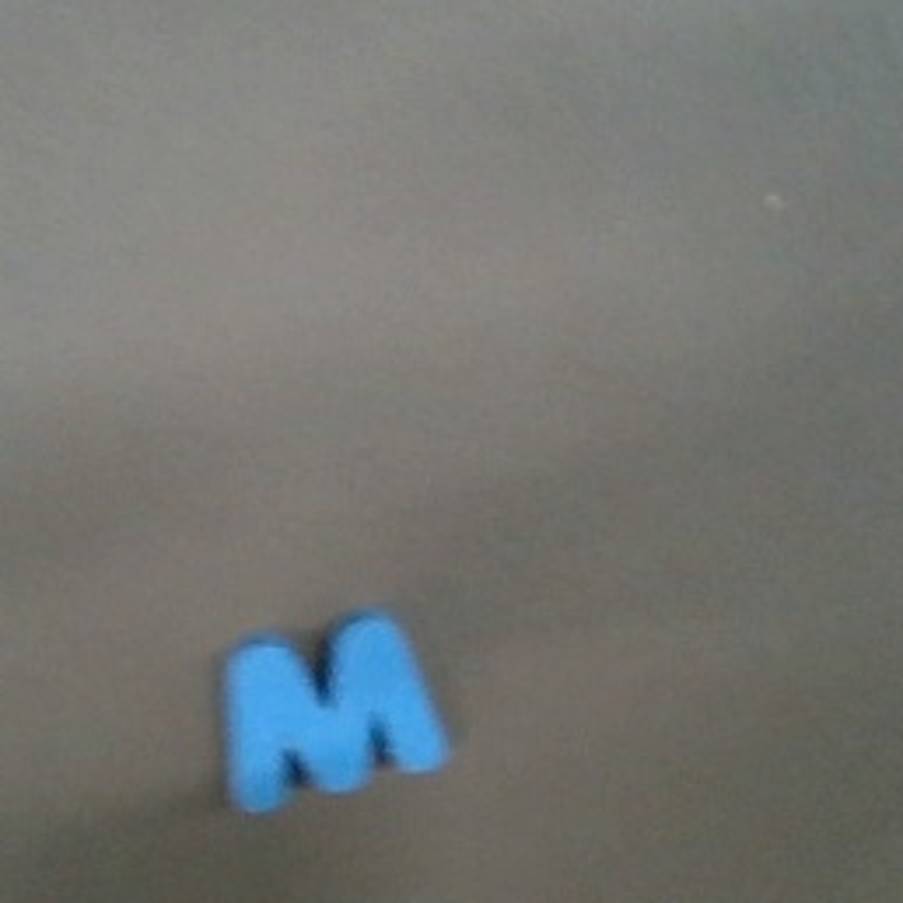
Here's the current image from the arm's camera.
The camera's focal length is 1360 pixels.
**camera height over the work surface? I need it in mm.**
223 millimetres.

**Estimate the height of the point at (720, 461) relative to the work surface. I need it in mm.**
0 millimetres.

